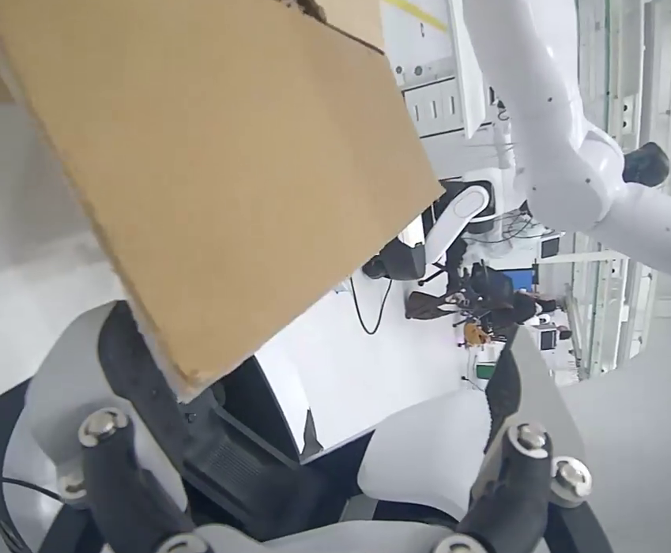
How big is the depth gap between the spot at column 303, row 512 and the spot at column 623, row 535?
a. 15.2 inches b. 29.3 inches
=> a
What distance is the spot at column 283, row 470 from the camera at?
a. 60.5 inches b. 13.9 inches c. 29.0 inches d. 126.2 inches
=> c
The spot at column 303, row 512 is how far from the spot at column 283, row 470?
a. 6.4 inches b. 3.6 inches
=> b
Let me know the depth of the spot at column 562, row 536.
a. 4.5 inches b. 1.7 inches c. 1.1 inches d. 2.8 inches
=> d
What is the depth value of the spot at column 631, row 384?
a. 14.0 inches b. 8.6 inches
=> a
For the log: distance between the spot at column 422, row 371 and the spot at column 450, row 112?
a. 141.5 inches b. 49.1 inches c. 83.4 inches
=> c
